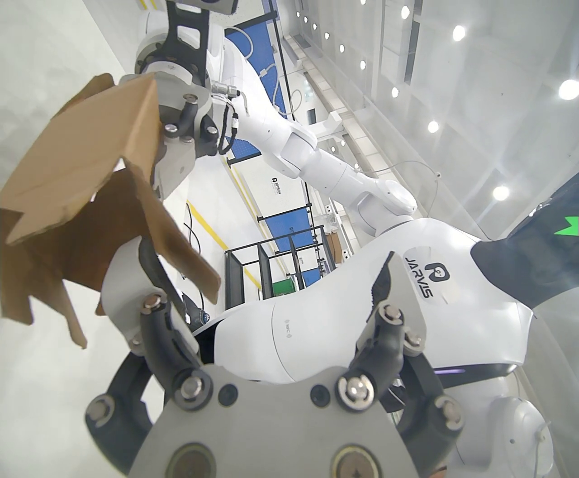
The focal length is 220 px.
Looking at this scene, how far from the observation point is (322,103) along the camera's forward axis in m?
5.34

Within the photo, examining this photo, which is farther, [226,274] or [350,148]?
[350,148]

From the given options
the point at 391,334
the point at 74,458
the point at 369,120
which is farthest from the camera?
the point at 369,120

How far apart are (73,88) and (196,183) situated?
193.9 cm

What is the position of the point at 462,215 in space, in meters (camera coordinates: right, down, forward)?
(3.031, -0.445, 3.396)

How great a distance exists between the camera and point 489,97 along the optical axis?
2.42 m

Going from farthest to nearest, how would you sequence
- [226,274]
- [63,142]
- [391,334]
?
[226,274], [63,142], [391,334]

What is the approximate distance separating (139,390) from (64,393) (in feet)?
0.77

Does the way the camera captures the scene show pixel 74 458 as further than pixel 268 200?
No

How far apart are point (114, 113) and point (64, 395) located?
27.6 cm

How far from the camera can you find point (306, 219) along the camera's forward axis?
13.641 ft

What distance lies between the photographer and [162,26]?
0.712ft

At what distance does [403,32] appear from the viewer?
10.511 feet

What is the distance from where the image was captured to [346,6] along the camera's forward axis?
4.07 metres

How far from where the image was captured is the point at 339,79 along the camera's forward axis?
517.9cm

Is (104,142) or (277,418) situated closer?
(277,418)

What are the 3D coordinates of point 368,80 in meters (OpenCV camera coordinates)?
(1.971, -3.475, 4.455)

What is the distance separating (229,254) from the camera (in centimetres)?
238.1

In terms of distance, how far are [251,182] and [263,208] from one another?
56.9cm

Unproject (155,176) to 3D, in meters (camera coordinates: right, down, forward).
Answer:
(-0.074, -0.040, 0.129)

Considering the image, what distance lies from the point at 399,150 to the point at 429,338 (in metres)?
4.97

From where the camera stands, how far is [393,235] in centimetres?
41.7

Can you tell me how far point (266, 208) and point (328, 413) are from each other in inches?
162.19
